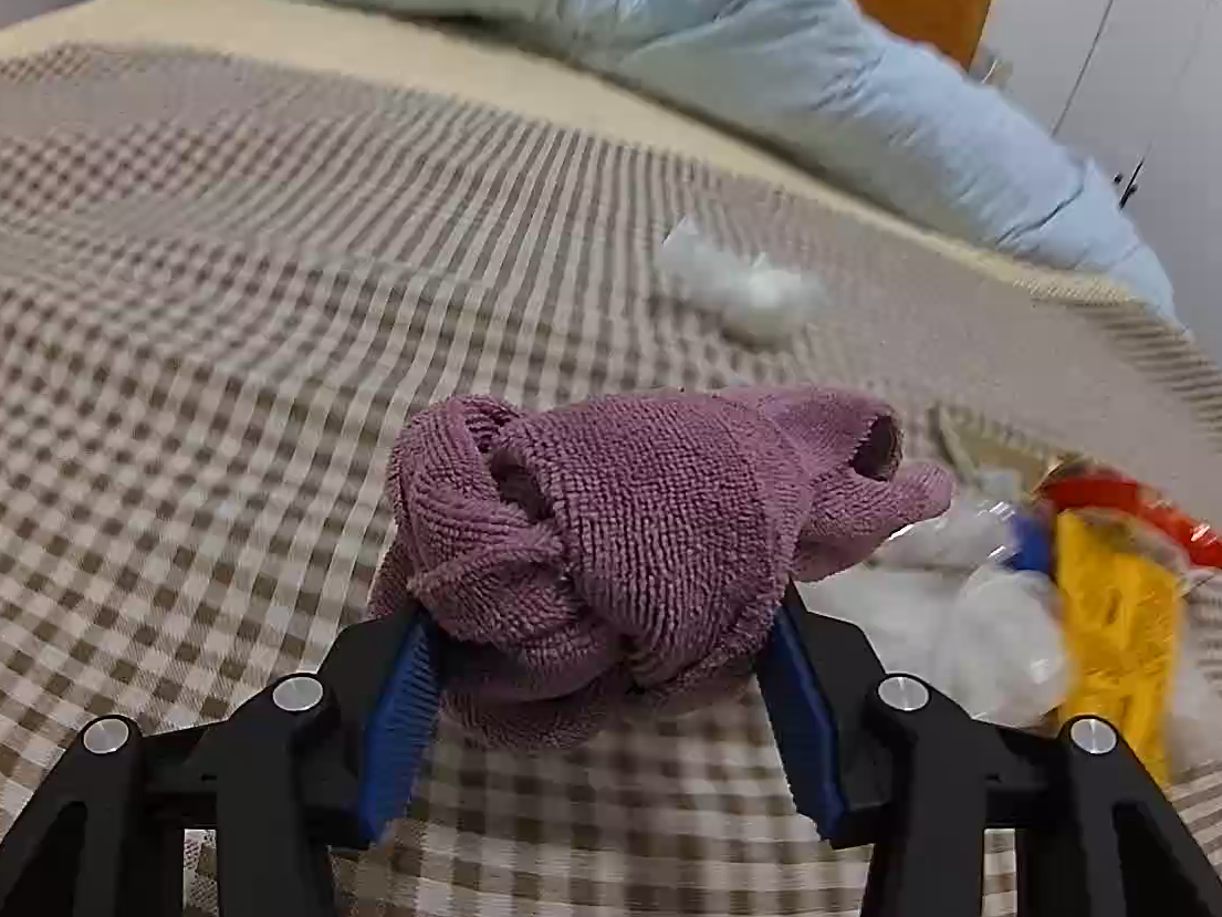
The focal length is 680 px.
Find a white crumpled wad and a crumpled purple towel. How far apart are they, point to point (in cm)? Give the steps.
White crumpled wad: at (745, 288), depth ~ 32.6 cm
Crumpled purple towel: at (629, 525), depth ~ 9.3 cm
Gap across the image ~ 9.8 cm
Depth gap = 32.6 - 9.3 = 23.3 cm
Distance = sqrt(gap across the image**2 + depth gap**2) = sqrt(9.8**2 + 23.3**2) = 25.3 cm
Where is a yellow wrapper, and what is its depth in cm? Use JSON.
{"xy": [1116, 631], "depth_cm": 20.4}
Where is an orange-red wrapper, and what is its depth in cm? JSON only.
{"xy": [1144, 503], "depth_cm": 23.8}
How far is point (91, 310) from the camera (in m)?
0.21
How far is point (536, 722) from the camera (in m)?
0.10
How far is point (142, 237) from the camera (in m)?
0.26
